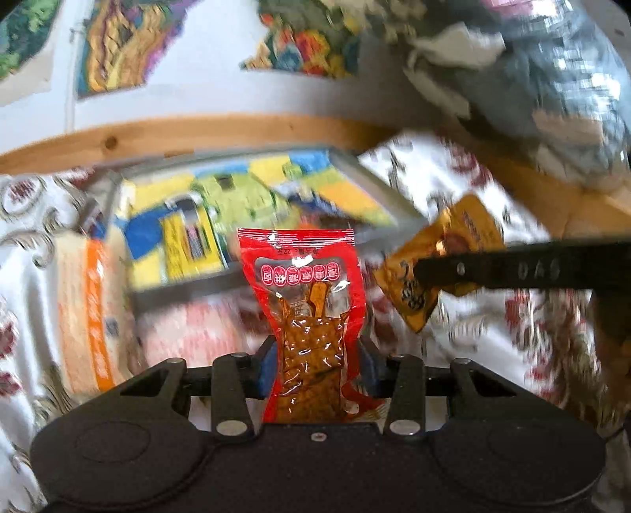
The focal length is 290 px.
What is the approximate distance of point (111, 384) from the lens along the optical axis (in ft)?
0.47

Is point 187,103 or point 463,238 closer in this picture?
point 463,238

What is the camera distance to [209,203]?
357 mm

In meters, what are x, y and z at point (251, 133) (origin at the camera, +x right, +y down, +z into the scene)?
(-0.106, -0.214, 0.415)

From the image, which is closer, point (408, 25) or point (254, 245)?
point (254, 245)

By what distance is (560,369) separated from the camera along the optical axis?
206 mm

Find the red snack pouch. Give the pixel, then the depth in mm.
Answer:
(306, 300), 166 mm

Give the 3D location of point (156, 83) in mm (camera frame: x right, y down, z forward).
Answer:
(-267, -309, 355)

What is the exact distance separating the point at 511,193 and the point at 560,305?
306 millimetres

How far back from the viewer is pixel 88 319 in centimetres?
14.2

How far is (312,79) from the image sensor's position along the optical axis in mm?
475

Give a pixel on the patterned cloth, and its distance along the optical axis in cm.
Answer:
[493,343], 25.2 cm

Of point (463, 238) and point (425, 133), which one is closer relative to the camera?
point (463, 238)

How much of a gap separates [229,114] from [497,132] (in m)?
0.42

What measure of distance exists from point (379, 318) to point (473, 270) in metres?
0.14

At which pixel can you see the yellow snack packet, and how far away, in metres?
(425, 242), 0.194 metres

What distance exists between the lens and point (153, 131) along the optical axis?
34.3 cm

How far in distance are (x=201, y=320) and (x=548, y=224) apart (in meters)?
0.55

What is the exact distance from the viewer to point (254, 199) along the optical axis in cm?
37.2

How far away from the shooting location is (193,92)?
39.5cm
